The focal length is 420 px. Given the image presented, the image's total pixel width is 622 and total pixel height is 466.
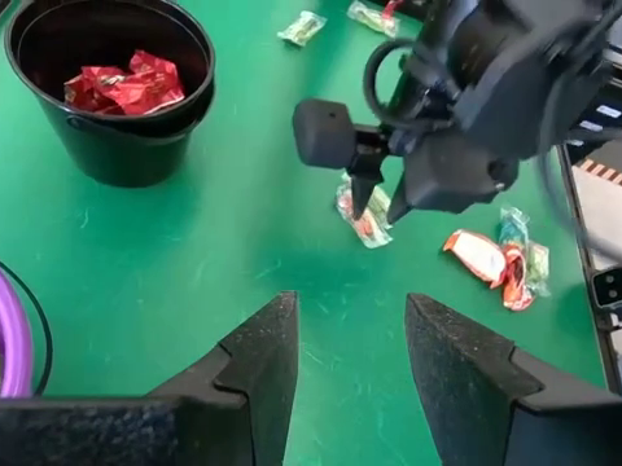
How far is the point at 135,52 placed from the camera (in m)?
0.395

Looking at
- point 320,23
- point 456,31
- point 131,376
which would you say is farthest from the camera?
point 320,23

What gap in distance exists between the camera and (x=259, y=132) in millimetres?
468

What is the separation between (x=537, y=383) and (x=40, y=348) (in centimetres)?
35.3

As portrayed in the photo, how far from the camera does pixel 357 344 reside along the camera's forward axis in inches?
15.19

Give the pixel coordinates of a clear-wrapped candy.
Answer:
[369, 225]

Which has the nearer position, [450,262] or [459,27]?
[459,27]

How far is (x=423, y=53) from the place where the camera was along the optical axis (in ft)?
0.903

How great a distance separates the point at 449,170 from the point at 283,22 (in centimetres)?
39.6

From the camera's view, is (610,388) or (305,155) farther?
(610,388)

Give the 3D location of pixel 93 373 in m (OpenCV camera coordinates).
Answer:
(-0.164, 0.107, 0.316)

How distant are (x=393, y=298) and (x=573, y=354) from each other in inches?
8.54

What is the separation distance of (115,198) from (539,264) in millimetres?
460

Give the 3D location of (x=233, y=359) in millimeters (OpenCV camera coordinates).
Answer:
(-13, 21, 68)

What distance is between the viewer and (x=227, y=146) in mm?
447

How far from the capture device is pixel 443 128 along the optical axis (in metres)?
0.296

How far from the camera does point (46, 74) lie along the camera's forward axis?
0.348 meters

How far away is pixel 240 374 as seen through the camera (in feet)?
0.208
